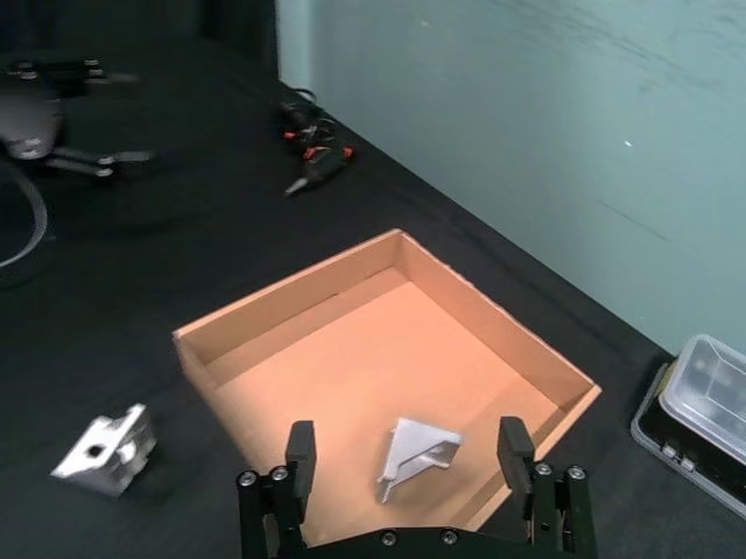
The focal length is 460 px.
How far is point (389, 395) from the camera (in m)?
0.32
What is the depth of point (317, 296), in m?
0.37
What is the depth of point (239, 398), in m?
0.30
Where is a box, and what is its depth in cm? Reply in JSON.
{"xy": [377, 337], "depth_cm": 35.9}
